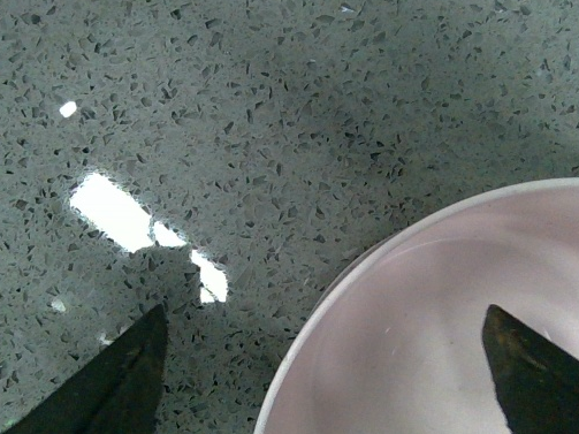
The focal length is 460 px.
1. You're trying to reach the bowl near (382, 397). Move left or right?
right
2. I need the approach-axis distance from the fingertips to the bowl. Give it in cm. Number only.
0.6
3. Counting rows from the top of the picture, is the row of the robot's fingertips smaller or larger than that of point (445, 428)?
smaller
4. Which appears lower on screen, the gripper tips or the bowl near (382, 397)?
the bowl near (382, 397)
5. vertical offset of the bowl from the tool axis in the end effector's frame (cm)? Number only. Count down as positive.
+3.5
